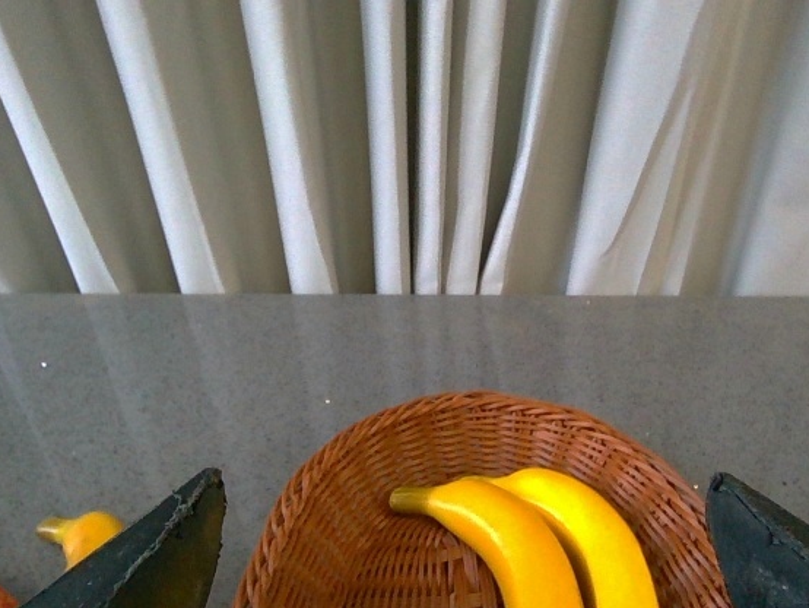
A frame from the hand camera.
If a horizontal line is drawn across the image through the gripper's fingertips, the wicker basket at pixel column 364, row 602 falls below it.
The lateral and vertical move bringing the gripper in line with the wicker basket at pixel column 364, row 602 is 3.8 cm left and 21.2 cm down.
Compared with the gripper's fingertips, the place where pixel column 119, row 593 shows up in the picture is lower.
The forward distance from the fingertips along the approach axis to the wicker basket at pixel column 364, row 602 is 13.6 cm.
